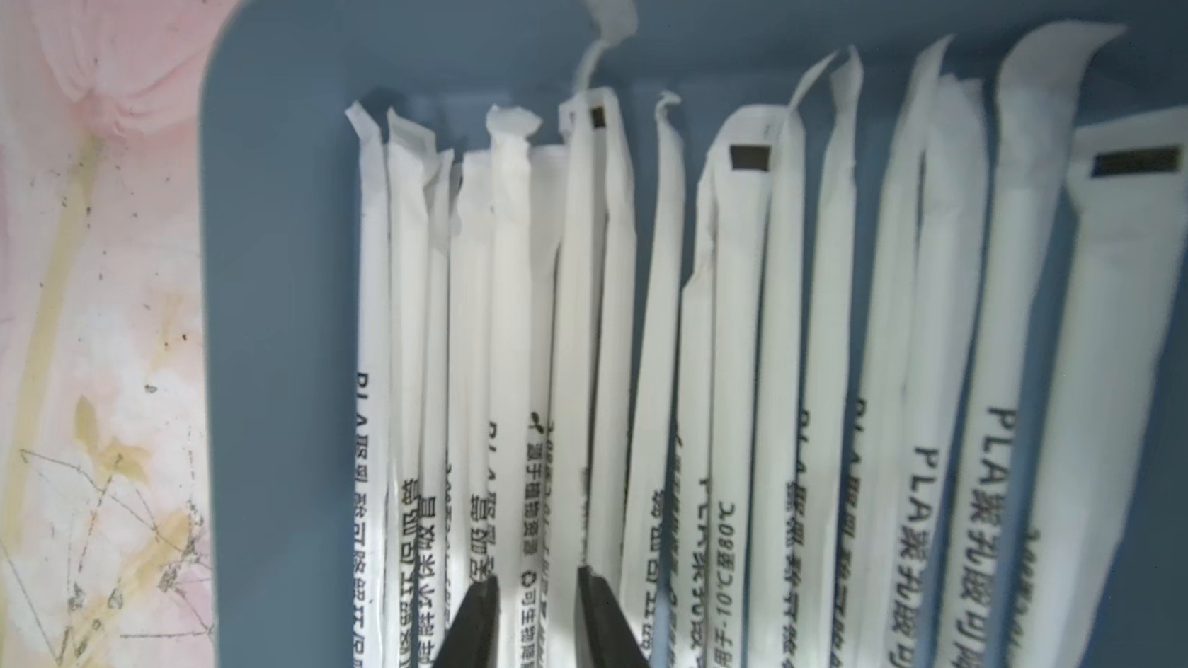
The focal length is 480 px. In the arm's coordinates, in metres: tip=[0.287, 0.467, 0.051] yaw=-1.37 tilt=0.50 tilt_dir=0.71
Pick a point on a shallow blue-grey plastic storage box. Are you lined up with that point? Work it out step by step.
Shallow blue-grey plastic storage box: pixel (445, 30)
Where the gripper would land: (556, 556)
Error right in the image: about -0.021 m
Error up in the image: about 0.110 m
Image right, in the arm's axes = (cos(yaw), sin(yaw)) = (cos(-1.37), sin(-1.37)) = (0.199, -0.980)
Image up, in the arm's axes = (-sin(yaw), cos(yaw)) = (0.980, 0.199)
Move = error right * image right + error up * image up = -0.021 * (0.199, -0.980) + 0.110 * (0.980, 0.199) = (0.104, 0.042) m
Goal = tip + move = (0.287, 0.467) + (0.104, 0.042) = (0.391, 0.509) m
Distance to move = sqrt(0.104^2 + 0.042^2) = 0.112 m
Lined up (within 0.02 m)? 0.112 >= 0.02, so no
